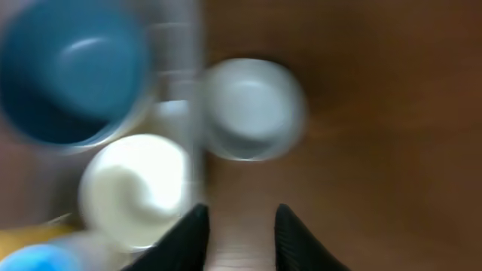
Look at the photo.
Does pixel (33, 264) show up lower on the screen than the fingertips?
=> yes
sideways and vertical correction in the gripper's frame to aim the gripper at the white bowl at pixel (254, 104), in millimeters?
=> right: 20 mm / down: 28 mm
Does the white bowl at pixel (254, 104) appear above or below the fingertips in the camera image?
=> above
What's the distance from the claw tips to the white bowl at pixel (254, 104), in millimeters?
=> approximately 246 mm
